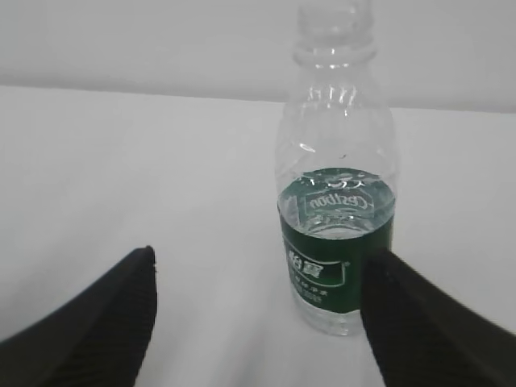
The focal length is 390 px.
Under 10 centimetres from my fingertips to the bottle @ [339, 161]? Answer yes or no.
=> yes
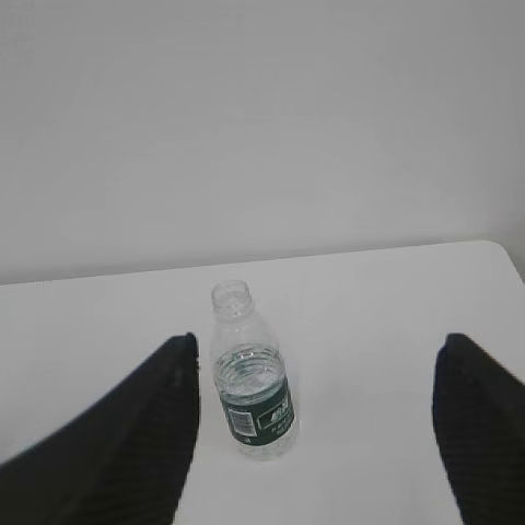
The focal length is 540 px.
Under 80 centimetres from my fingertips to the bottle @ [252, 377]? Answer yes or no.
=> yes
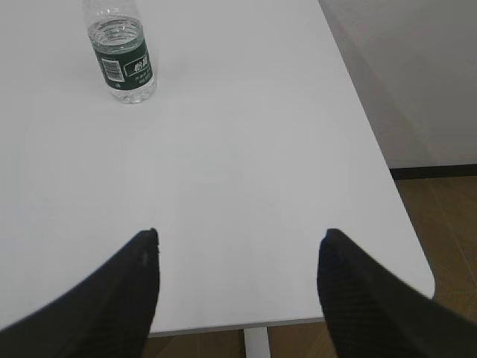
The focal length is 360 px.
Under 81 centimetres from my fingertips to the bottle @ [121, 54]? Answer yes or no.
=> yes
